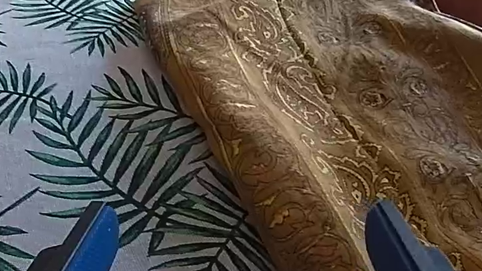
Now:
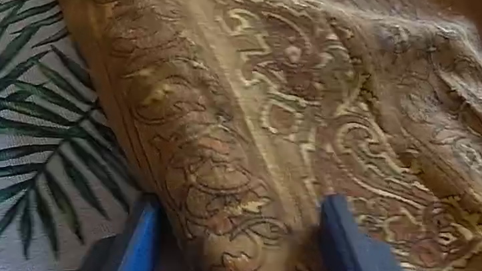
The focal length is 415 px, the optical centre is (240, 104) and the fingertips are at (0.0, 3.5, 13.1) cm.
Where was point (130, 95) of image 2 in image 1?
[261, 219]
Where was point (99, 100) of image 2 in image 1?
[247, 210]
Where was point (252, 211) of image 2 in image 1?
out of view
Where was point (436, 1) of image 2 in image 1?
[479, 117]
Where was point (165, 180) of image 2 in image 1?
out of view
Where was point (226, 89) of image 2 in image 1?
[328, 206]
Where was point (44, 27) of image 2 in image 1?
[194, 146]
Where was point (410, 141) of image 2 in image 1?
[454, 246]
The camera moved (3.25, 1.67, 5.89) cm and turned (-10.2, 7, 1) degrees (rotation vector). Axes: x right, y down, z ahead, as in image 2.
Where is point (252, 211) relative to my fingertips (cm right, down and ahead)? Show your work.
Same point in image 1: out of view, so can't triangulate
Estimated depth ≈ 11.0 cm
Right of the camera = (x - centre x) × depth / focal length = (252 - 240) × 11.0 / 415 = 0.3 cm
Down from the camera = (y - centre y) × depth / focal length = (211 - 104) × 11.0 / 415 = 2.8 cm
From the fingertips = (right, down, depth) - fingertips = (0.3, 2.8, 11.0) - (0.0, 3.5, 13.1) = (0.3, -0.7, -2.1) cm
Is that point where the fingertips would close? maybe
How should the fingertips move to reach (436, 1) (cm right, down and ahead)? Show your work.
Same point in image 1: (479, 117)
Lens distortion: too large to triangulate
Estimated depth ≈ 21.1 cm
Right of the camera ≈ 11.1 cm
Down from the camera ≈ -5.8 cm
From the fingertips = (right, down, depth) - fingertips = (11.1, -5.8, 21.1) - (0.0, 3.5, 13.1) = (11.1, -9.3, 8.0) cm
Is that point where the fingertips would close? no
